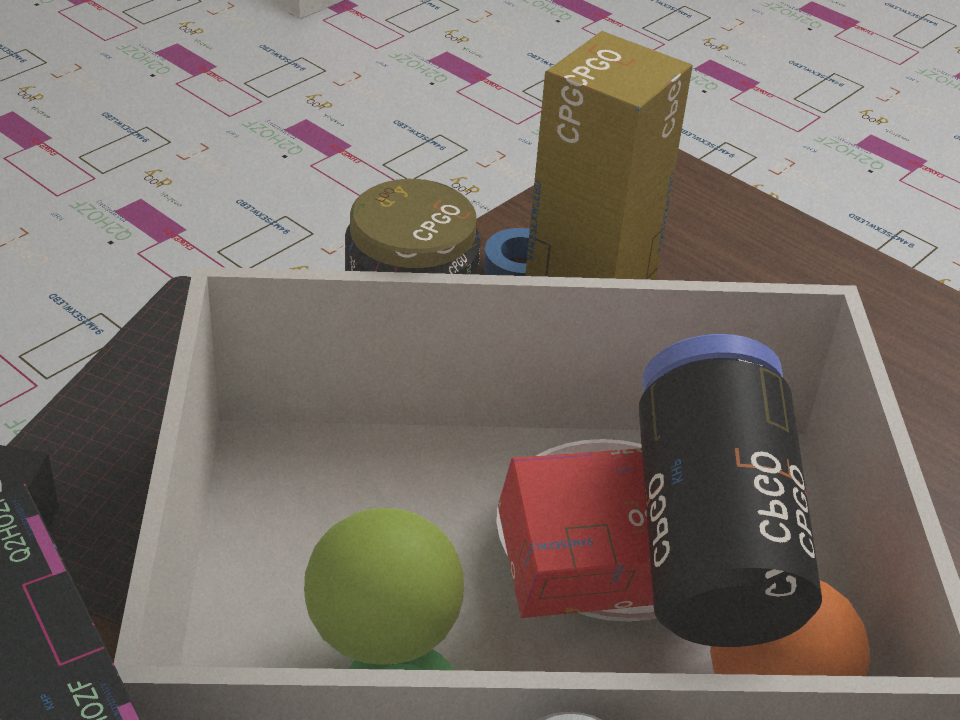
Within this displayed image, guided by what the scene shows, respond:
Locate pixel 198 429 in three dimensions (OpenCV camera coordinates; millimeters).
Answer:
(-162, 40, 842)

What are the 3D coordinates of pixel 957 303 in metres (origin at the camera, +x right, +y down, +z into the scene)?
(0.353, -0.042, 1.081)

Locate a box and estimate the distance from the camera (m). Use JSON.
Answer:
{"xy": [606, 160], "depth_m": 0.921}

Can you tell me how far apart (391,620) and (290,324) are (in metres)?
0.231

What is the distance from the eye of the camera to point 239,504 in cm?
88.5

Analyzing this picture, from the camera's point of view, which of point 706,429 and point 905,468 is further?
point 905,468

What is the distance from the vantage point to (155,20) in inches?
102.29

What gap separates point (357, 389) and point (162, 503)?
0.727 feet

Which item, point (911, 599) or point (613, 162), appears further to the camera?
point (613, 162)

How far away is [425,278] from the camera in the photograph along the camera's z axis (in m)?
0.873

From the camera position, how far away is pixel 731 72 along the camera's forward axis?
8.445 feet

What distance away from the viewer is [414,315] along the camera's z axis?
0.886m

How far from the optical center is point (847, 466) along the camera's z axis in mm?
869

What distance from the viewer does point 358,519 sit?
2.464 feet

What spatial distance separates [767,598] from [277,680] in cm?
22.6

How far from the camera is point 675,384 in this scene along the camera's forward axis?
730mm

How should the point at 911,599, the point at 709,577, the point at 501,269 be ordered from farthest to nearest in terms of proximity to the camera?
the point at 501,269 → the point at 911,599 → the point at 709,577

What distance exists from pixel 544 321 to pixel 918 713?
0.330 m
